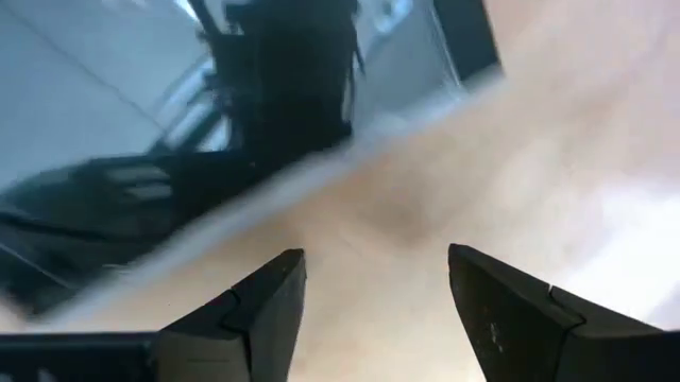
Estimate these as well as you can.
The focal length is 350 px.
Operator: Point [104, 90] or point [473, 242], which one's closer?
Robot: point [104, 90]
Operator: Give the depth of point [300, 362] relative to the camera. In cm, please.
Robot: 11.2 cm
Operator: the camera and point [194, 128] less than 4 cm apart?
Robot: no
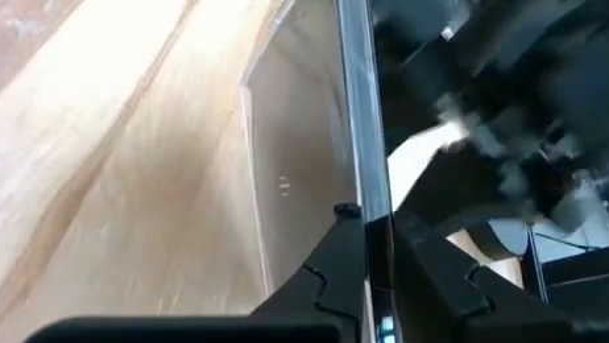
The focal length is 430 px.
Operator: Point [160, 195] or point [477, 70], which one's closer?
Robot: point [477, 70]
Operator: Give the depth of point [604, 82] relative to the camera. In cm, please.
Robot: 14.1 cm
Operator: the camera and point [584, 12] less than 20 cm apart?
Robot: yes
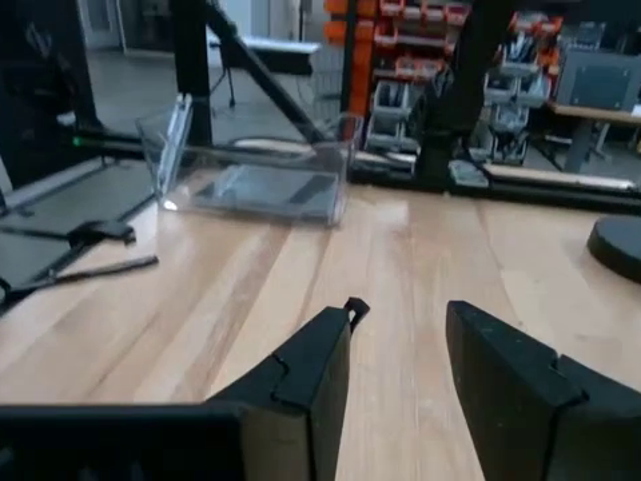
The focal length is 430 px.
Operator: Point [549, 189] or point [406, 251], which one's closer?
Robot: point [406, 251]
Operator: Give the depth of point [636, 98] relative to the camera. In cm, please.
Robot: 181.1 cm
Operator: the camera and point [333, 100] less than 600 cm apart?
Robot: yes
